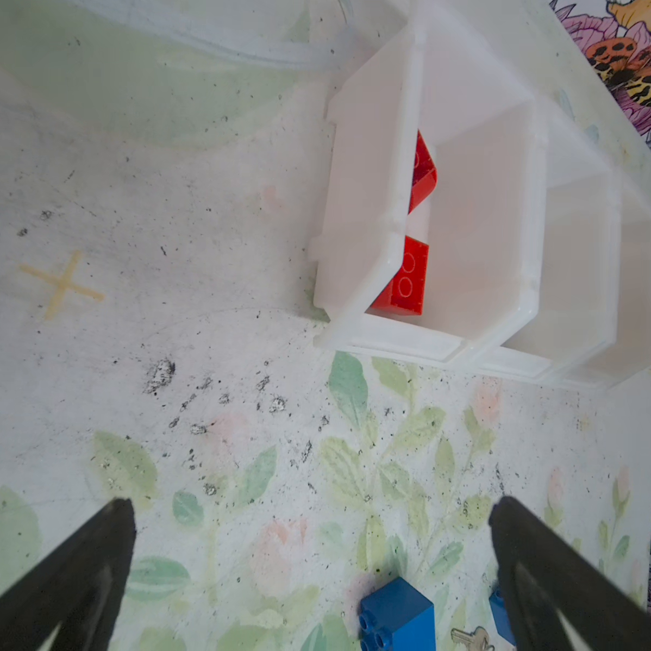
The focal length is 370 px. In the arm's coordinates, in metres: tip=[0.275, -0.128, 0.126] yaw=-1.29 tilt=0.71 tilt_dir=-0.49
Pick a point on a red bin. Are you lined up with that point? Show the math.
Red bin: at (362, 225)
Spot straight below the gripper: (202, 419)
Gap right in the picture ≈ 0.068 m
Gap up in the picture ≈ 0.096 m
Picture right, in the arm's axes = (cos(yaw), sin(yaw)) = (cos(-1.29), sin(-1.29)) = (0.277, -0.961)
Picture up, in the arm's axes = (-sin(yaw), cos(yaw)) = (0.961, 0.277)
Move = gap right × picture right + gap up × picture up = 0.068 × (0.277, -0.961) + 0.096 × (0.961, 0.277) = (0.111, -0.039) m
Target = tip + move = (0.275, -0.128) + (0.111, -0.039) = (0.386, -0.167) m
Length of the move = √(0.111² + (-0.039)²) = 0.118 m
Lined up (within 0.02 m)? 0.118 ≥ 0.02, so no
